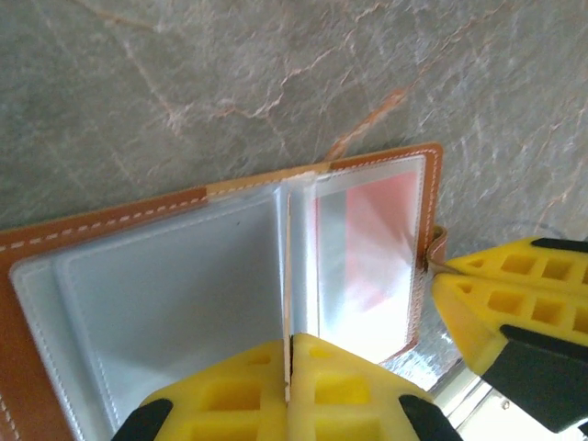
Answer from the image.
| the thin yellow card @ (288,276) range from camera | 11.8 cm |
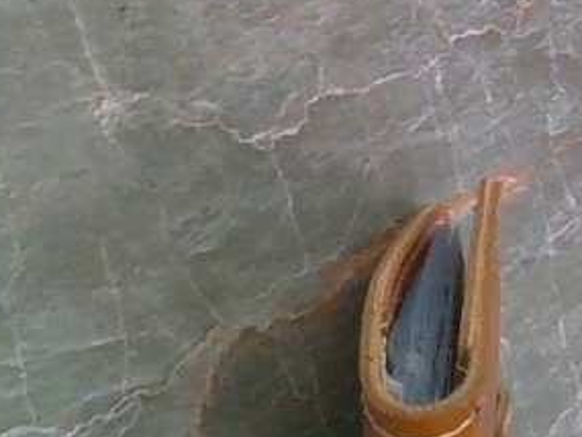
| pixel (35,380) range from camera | 12.3 cm |
